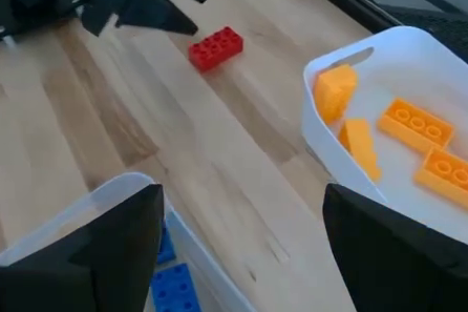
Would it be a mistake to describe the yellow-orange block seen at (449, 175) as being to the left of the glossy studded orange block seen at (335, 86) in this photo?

yes

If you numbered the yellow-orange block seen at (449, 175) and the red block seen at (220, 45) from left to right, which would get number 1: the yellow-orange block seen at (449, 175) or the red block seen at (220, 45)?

the red block

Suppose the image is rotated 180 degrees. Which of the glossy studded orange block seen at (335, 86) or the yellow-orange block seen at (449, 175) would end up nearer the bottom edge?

the glossy studded orange block

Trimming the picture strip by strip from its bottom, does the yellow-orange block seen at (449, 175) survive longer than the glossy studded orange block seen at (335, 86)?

no

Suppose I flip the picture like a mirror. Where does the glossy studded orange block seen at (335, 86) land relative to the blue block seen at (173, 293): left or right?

left

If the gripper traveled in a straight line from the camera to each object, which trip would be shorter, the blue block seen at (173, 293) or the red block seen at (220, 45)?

the blue block

